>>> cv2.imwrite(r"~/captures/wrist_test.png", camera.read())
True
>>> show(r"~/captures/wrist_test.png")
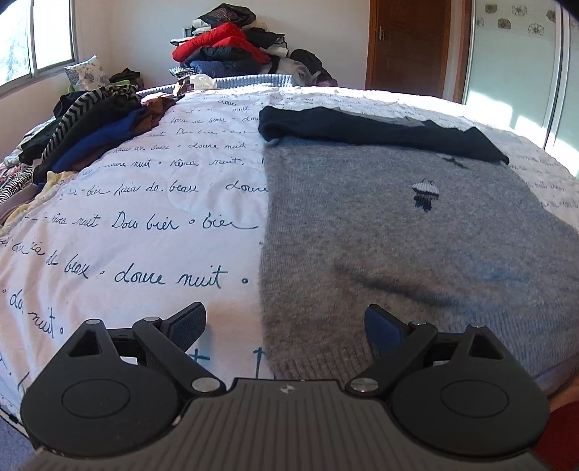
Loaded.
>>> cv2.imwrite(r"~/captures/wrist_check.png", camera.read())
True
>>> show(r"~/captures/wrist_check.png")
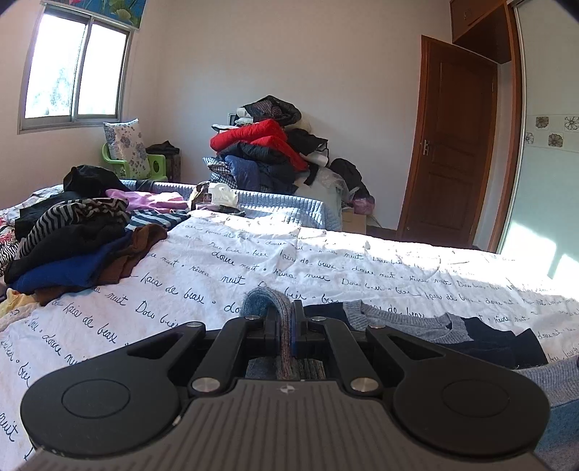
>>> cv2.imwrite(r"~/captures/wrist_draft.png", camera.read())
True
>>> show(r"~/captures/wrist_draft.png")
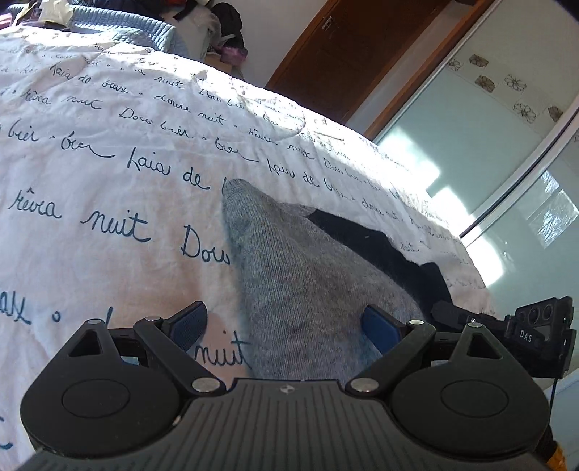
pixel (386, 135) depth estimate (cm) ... 136
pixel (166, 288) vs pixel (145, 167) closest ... pixel (166, 288)
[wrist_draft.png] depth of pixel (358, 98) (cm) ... 232
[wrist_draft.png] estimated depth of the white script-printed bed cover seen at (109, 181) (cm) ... 15
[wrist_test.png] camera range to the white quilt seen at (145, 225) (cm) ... 23
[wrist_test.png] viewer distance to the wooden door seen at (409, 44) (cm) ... 192
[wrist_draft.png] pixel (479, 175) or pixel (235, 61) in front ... pixel (479, 175)
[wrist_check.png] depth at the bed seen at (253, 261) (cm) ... 51
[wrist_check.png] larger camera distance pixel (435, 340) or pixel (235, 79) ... pixel (235, 79)
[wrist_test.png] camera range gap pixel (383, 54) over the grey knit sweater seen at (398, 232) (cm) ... 181
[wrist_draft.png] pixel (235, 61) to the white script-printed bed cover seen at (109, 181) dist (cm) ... 192
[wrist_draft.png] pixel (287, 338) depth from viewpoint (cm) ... 12
